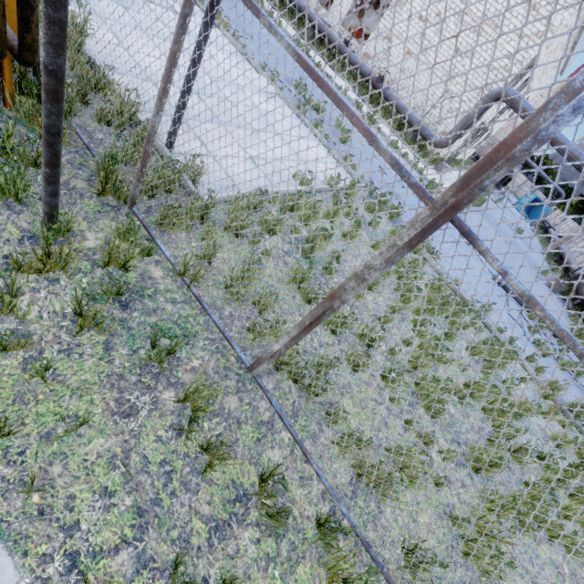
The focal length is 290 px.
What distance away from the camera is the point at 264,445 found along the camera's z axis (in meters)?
2.82

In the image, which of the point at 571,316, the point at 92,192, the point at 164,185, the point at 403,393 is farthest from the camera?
the point at 571,316

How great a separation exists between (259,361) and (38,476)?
5.80ft

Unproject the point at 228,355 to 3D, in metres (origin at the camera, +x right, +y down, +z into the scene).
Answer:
(-0.69, 0.69, 3.16)

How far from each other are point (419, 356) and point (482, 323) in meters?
4.51

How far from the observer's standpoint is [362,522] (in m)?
2.93

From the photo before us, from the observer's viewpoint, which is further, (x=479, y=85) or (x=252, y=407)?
(x=479, y=85)

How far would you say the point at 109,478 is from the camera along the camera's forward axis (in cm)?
208

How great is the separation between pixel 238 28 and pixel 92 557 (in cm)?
1565

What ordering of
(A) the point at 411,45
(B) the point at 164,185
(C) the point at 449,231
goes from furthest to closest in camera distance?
(A) the point at 411,45 → (C) the point at 449,231 → (B) the point at 164,185

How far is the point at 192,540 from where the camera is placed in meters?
2.14

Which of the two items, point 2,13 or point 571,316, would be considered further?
point 571,316

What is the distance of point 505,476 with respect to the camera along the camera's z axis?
4.66 m

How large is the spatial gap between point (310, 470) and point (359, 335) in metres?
2.14

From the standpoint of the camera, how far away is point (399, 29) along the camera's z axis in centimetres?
2211

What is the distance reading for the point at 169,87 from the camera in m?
2.63

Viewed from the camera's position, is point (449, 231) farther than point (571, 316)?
No

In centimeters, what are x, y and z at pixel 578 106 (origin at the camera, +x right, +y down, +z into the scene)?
(121, -78, 123)

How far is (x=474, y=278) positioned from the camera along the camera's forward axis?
33.2ft

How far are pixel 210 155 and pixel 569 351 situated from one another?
13.9 metres

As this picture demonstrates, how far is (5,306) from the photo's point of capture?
2.19 meters

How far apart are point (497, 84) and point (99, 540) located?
28396 millimetres

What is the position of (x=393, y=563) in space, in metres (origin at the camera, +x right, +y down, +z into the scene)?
(0.92, 2.45, 2.63)
